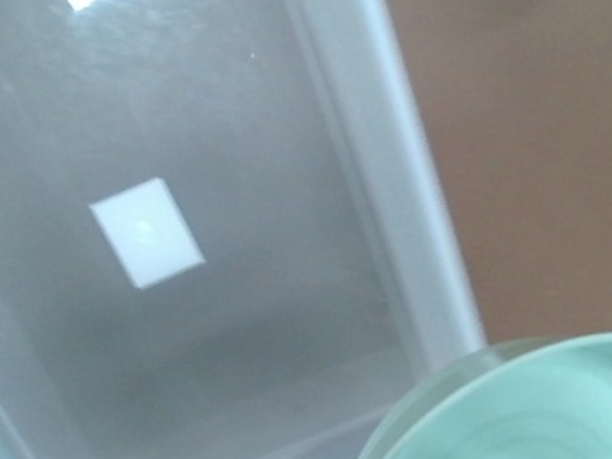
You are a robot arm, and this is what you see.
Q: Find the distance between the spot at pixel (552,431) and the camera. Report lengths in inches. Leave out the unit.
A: 7.0
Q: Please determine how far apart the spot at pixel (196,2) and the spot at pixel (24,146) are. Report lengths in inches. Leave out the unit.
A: 4.0
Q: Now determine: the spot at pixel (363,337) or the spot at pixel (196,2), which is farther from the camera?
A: spot at pixel (363,337)
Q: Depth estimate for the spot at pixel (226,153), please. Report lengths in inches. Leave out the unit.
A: 13.6
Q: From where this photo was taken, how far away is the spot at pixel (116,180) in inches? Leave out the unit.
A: 13.4
